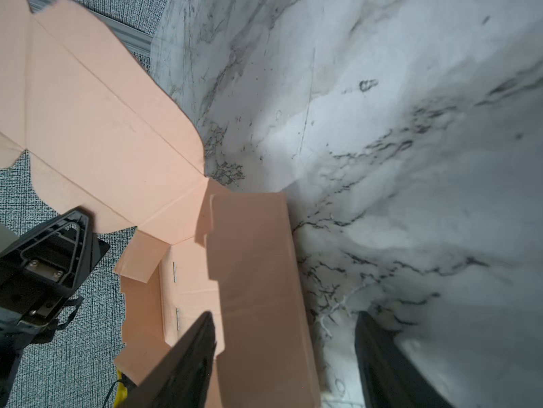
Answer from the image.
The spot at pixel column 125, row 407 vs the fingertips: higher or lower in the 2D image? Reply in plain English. The spot at pixel column 125, row 407 is lower in the 2D image.
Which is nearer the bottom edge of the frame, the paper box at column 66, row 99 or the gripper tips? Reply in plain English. The gripper tips are closer to the bottom edge than the paper box at column 66, row 99.
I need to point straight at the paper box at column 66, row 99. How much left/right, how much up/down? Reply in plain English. Jog 12.1 cm left and 7.7 cm up.
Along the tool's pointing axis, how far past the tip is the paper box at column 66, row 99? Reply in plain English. Close to 6.9 cm.
